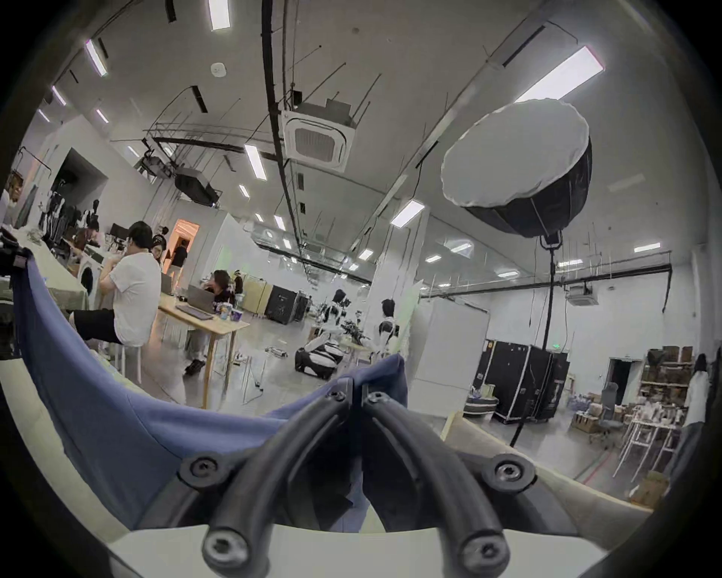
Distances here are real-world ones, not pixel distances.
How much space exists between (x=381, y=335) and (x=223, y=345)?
79.52 inches

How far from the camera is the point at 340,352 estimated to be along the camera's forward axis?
13.261 feet

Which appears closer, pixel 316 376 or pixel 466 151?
pixel 466 151

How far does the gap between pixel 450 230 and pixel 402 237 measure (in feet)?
6.533

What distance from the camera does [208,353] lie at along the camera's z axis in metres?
1.381

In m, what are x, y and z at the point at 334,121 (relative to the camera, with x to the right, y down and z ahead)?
(-0.329, -2.070, 2.113)

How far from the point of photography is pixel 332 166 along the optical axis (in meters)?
2.961

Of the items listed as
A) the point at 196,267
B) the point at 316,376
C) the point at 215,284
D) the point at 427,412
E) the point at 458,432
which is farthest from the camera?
the point at 196,267

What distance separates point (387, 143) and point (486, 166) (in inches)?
171.06

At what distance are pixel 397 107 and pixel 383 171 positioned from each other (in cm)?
206.3

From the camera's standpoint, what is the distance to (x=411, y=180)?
5154 mm

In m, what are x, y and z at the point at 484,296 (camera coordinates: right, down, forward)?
(4.920, 0.297, 7.670)

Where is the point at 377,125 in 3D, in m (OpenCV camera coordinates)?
(0.344, -3.447, 3.669)

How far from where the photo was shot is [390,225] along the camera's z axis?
667.1cm

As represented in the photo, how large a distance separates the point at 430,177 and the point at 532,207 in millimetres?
5010

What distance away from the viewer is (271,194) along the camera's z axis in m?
6.687

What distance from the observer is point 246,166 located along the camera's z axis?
5760 millimetres

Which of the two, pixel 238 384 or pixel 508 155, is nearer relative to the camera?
pixel 508 155

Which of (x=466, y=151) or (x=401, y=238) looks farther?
(x=401, y=238)

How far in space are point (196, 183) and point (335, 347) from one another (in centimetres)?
597.2

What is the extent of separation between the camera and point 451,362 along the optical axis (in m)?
2.807

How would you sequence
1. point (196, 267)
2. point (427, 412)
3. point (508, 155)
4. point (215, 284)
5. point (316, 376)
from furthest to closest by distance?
point (196, 267)
point (316, 376)
point (427, 412)
point (215, 284)
point (508, 155)

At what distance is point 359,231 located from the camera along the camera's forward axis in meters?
8.642
